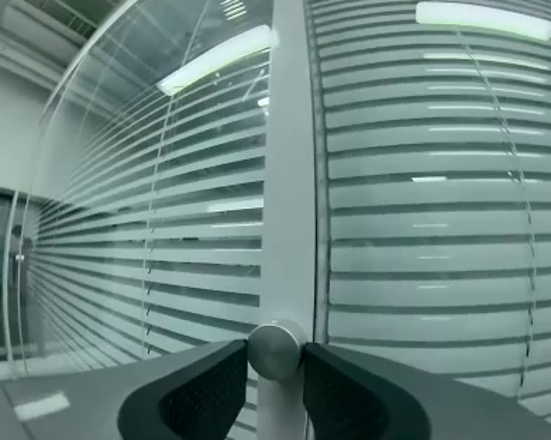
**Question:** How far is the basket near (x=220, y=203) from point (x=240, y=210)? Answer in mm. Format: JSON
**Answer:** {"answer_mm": null}

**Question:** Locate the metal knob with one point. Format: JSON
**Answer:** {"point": [276, 350]}

